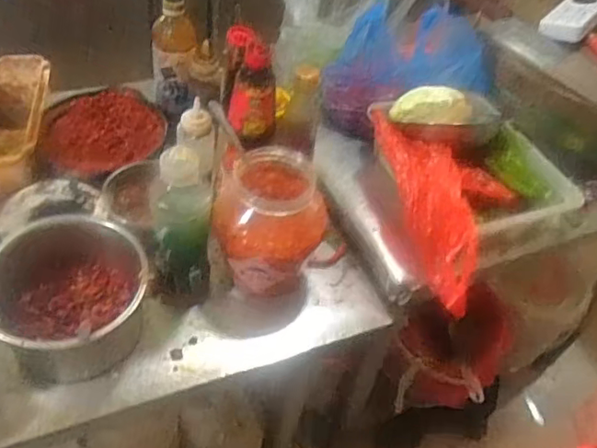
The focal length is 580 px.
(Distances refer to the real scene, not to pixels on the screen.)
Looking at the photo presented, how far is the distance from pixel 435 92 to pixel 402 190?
180 millimetres

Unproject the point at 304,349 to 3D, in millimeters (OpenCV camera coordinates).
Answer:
(7, 156, 730)

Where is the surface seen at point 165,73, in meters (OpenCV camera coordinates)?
(-0.200, -0.226, 0.860)

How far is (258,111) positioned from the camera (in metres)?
0.71

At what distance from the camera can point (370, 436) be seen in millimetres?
1385

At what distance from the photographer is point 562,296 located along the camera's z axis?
4.323 feet

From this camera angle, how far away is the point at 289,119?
31.74 inches

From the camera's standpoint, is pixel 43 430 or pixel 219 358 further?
pixel 219 358

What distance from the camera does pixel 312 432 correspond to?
52.92 inches

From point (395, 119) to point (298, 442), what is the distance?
84.6 centimetres

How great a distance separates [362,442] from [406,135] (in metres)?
0.87

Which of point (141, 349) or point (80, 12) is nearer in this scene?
point (141, 349)

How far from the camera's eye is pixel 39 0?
155.6cm

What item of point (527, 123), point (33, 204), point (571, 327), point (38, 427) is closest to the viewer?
point (38, 427)

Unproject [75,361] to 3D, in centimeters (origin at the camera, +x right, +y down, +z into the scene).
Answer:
(-26.0, 16.1, 66.8)

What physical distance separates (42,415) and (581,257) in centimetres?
112.3

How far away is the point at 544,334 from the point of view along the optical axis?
1.35 metres

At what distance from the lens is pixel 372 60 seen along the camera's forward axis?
2.896ft

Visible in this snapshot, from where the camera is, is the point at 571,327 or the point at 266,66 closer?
the point at 266,66

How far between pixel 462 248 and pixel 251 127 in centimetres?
29.6

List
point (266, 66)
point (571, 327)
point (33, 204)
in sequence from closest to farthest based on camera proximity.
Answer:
point (266, 66)
point (33, 204)
point (571, 327)

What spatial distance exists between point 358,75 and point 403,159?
209 millimetres

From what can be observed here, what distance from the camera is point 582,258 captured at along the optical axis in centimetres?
129.1
